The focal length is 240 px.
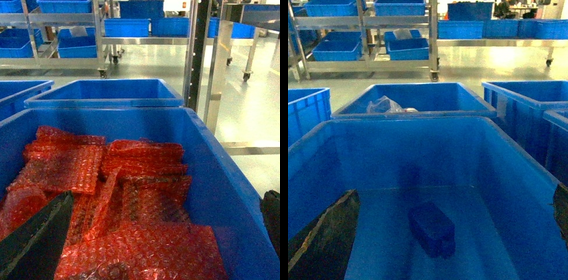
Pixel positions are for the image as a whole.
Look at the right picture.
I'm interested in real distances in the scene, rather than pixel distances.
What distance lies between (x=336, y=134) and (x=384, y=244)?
0.226 meters

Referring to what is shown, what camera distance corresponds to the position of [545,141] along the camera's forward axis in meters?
0.494

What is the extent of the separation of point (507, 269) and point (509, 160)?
0.152 m

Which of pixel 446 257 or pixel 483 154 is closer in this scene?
pixel 446 257

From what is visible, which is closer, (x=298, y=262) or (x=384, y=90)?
(x=298, y=262)

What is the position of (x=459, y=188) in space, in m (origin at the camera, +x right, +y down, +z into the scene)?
(0.066, 0.103, 0.492)

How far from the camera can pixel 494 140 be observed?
0.387m

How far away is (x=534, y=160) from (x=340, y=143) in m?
0.354

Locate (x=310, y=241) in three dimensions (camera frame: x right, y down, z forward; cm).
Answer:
(-3.6, 3.1, 7.1)

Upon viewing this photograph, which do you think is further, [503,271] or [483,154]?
[483,154]

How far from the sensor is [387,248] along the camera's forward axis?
36.4 cm

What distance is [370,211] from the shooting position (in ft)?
1.444

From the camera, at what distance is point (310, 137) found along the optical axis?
0.375 m

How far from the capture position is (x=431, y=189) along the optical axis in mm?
494

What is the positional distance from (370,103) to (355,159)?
32.8 cm

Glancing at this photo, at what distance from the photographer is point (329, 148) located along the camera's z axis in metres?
0.436

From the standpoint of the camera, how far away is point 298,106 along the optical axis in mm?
683
